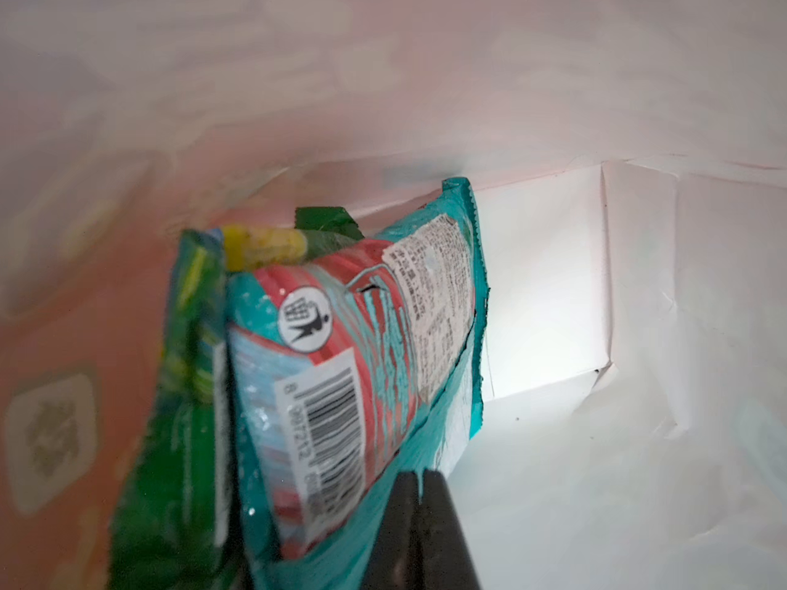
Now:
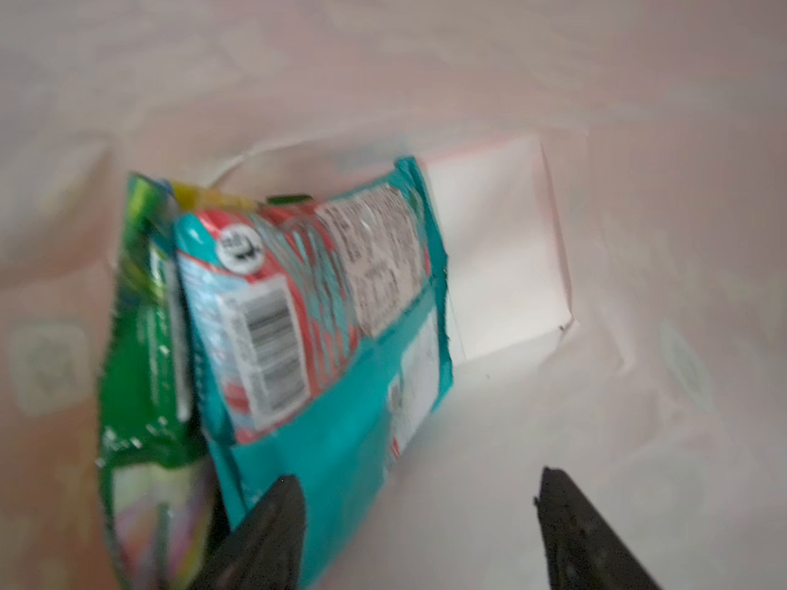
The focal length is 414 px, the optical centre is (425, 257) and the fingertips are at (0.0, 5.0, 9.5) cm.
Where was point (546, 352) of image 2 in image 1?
[580, 396]
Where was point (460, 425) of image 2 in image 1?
[487, 475]
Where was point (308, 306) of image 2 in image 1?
[374, 382]
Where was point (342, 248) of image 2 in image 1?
[409, 303]
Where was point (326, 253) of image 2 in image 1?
[394, 312]
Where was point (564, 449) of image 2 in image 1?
[610, 519]
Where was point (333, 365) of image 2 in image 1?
[390, 445]
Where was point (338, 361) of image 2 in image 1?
[395, 439]
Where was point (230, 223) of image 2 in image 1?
[297, 286]
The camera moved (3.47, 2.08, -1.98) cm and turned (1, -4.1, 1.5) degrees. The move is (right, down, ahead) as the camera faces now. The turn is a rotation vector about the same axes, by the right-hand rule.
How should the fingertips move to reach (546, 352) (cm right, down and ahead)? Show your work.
In image 1: (580, 396)
Lens distortion: small
Corrected for the turn = (580, 396) rotated by (-1, 4.1, -1.5) degrees = (620, 404)
Disparity in x = 620 - 546 = 74 px
Pixels from centre = 620 - 425 = 195 px
Depth = (focal length * move right - pixels from centre * move ahead) / disparity = (414 * 3.47 - 195 * (-1.98)) / 74 = (1436.58 - (-386.1)) / 74 = 1822.68 / 74 = 24.6 cm
Right of the camera ~ 7.2 cm
Down from the camera ~ 5.3 cm
From the fingertips = (right, down, depth) - fingertips = (7.2, 5.3, 24.6) - (0.0, 5.0, 9.5) = (7.2, 0.3, 15.1) cm
Between the fingers? no
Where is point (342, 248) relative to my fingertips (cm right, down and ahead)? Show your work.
In image 1: (409, 303)
Lens distortion: small
Corrected for the turn = (409, 303) rotated by (-1, 4.1, -1.5) degrees = (440, 310)
Disparity in x = 440 - 342 = 98 px
Pixels from centre = 440 - 425 = 15 px
Depth = (focal length * move right - pixels from centre * move ahead) / disparity = (414 * 3.47 - 15 * (-1.98)) / 98 = (1436.58 - (-29.7)) / 98 = 1466.28 / 98 = 15.0 cm
Right of the camera = (x - centre x) * depth / focal length = (342 - 425) * 15.0 / 414 = -3.0 cm
Down from the camera = (y - centre y) * depth / focal length = (248 - 257) * 15.0 / 414 = -0.3 cm
From the fingertips = (right, down, depth) - fingertips = (-3.0, -0.3, 15.0) - (0.0, 5.0, 9.5) = (-3.0, -5.3, 5.5) cm
Between the fingers? no
